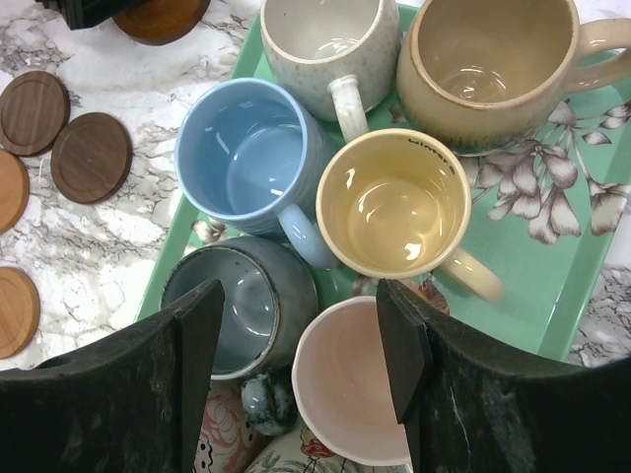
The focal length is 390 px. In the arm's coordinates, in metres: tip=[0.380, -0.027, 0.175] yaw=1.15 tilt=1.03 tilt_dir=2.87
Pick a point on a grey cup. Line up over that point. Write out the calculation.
Grey cup: at (238, 297)
Going straight down, the gripper lands at: (353, 288)
Error right in the image ≈ -0.092 m
Error up in the image ≈ -0.006 m
Image right, in the arm's axes = (cos(yaw), sin(yaw)) = (cos(1.15), sin(1.15)) = (0.408, 0.913)
Image up, in the arm's axes = (-sin(yaw), cos(yaw)) = (-0.913, 0.408)
Move = error right · image right + error up · image up = -0.092 · (0.408, 0.913) + (-0.006) · (-0.913, 0.408) = (-0.032, -0.086) m
New position = tip + move = (0.380, -0.027) + (-0.032, -0.086) = (0.348, -0.113) m
Length of the move = √((-0.032)² + (-0.086)²) = 0.092 m
Lined up already (within 0.02 m)? 0.092 ≥ 0.02, so no
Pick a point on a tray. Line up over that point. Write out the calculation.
Tray: at (572, 267)
Going straight down, the gripper lands at: (353, 288)
Error right in the image ≈ 0.154 m
Error up in the image ≈ 0.013 m
Image right, in the arm's axes = (cos(yaw), sin(yaw)) = (cos(1.15), sin(1.15)) = (0.408, 0.913)
Image up, in the arm's axes = (-sin(yaw), cos(yaw)) = (-0.913, 0.408)
Move = error right · image right + error up · image up = 0.154 · (0.408, 0.913) + 0.013 · (-0.913, 0.408) = (0.051, 0.146) m
New position = tip + move = (0.380, -0.027) + (0.051, 0.146) = (0.431, 0.119) m
Length of the move = √(0.051² + 0.146²) = 0.155 m
Lined up already (within 0.02 m)? 0.155 ≥ 0.02, so no
